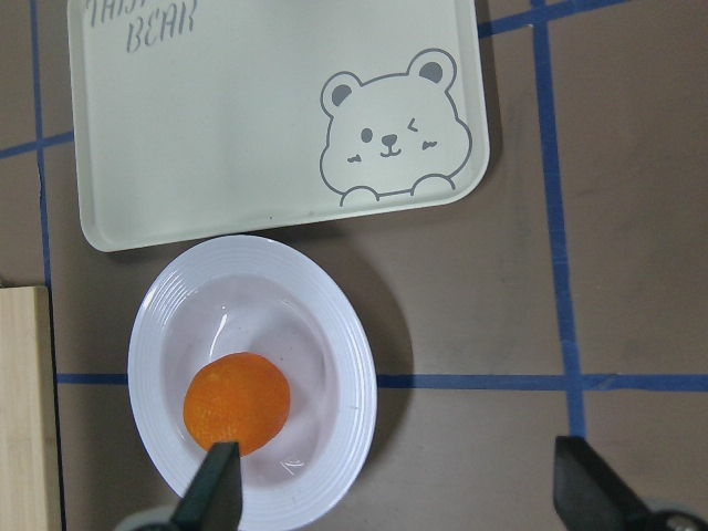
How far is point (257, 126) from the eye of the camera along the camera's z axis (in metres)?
0.420

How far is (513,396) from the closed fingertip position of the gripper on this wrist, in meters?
0.206

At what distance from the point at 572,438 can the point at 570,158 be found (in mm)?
233

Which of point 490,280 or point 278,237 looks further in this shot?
point 278,237

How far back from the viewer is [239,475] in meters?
0.146

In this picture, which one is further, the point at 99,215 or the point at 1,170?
the point at 1,170

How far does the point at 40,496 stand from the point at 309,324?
359mm

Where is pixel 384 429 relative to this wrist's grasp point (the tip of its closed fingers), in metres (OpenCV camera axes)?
(0.009, 0.063, 0.218)

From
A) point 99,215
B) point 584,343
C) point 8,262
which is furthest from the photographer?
point 8,262

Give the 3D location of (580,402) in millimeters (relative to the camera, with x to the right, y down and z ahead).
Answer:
(142, 86, 326)

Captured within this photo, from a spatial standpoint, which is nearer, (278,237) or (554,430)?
(554,430)

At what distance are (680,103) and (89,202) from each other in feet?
1.591

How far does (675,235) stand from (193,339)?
35.8 centimetres

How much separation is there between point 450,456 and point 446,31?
296mm

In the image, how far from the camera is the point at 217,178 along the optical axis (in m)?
0.436

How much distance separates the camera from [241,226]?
1.395 ft

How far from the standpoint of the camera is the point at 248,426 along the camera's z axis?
349mm

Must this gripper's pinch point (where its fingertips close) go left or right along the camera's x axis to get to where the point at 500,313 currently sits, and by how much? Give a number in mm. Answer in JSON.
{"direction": "right", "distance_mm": 85}

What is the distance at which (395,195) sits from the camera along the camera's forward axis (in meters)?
0.373

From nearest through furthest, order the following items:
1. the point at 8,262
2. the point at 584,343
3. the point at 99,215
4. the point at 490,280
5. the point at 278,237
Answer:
the point at 584,343 < the point at 490,280 < the point at 278,237 < the point at 99,215 < the point at 8,262

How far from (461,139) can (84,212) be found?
356 mm

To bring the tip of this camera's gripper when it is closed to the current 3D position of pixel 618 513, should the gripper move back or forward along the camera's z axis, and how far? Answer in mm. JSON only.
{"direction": "back", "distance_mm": 50}

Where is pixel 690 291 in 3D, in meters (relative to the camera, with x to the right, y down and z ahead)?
(0.197, 0.015, 0.302)

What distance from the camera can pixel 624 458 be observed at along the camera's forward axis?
31.5 cm

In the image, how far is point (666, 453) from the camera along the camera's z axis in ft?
1.004

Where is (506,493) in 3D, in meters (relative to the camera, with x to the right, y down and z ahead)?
(0.100, 0.153, 0.343)

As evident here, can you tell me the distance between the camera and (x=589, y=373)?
0.324 m
